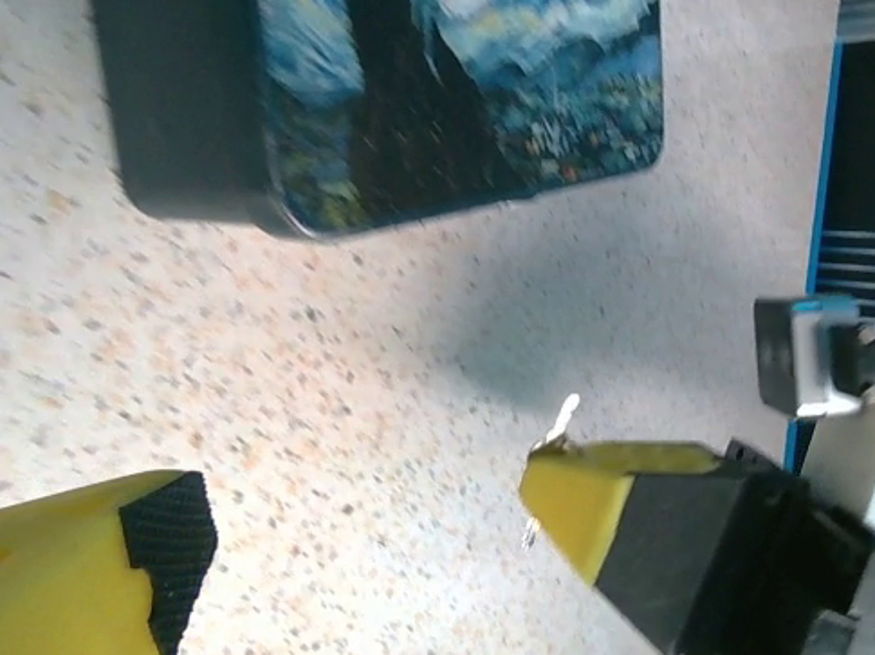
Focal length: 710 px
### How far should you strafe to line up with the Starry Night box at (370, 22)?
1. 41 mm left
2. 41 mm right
1

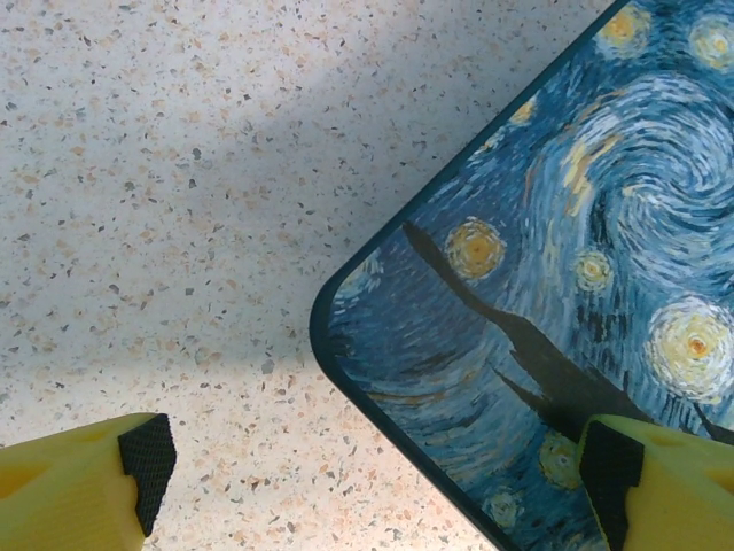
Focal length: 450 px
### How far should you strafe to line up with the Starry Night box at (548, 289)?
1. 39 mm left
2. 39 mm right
2

